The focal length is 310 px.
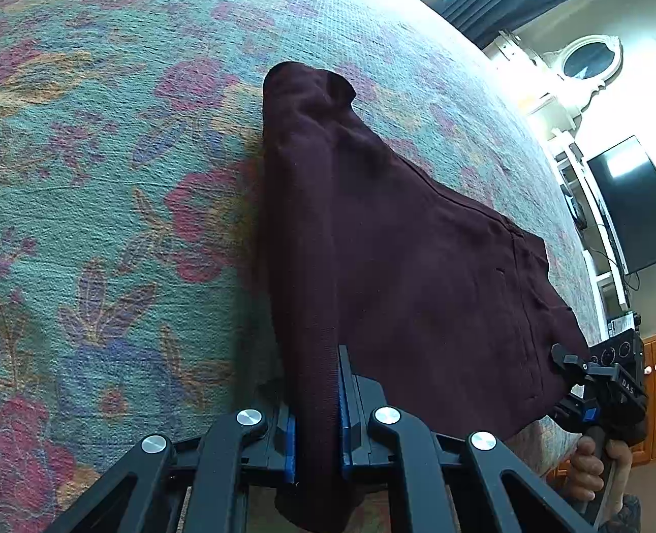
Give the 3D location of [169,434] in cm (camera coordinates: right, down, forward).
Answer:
(-5.9, 6.2, 9.3)

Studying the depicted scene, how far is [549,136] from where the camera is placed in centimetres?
178.8

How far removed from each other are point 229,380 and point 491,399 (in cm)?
17.0

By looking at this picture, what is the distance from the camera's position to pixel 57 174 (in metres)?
0.097

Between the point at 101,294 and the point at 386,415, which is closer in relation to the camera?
the point at 386,415

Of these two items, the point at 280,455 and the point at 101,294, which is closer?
the point at 280,455

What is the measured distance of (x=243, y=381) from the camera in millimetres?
118

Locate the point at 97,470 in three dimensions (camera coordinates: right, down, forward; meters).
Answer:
(-0.082, 0.073, 0.071)

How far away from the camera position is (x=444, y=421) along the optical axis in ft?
0.497

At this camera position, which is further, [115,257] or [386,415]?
[115,257]

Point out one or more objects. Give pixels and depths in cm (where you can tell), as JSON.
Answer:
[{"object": "floral bedspread", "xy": [61, 192], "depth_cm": 9.7}, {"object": "dark television", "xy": [635, 202]}]

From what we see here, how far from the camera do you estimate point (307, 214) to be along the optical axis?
0.385 feet

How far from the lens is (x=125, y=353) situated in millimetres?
96

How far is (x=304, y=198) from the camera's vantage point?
0.393ft

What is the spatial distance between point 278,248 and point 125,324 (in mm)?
66

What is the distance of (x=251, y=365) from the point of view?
0.402ft

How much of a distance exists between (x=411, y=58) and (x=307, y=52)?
288mm

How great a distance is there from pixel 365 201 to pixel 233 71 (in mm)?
134
